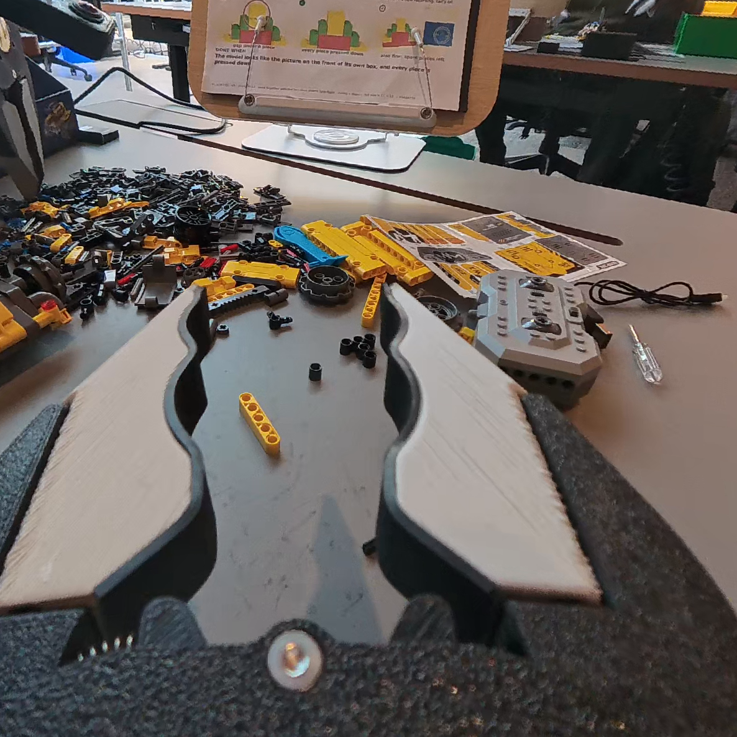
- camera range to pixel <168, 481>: 7.3 cm
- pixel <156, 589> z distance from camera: 6.5 cm
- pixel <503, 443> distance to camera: 8.9 cm
